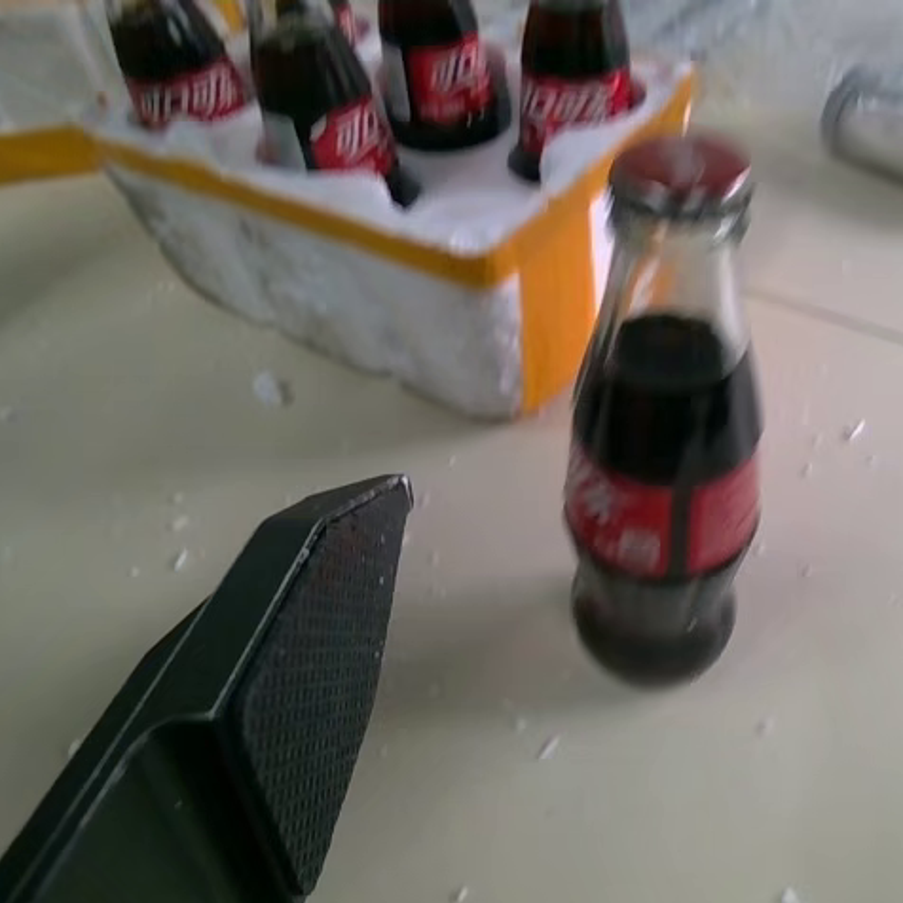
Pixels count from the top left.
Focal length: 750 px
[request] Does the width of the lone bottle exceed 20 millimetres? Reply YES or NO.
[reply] YES
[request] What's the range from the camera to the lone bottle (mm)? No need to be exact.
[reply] 167 millimetres.
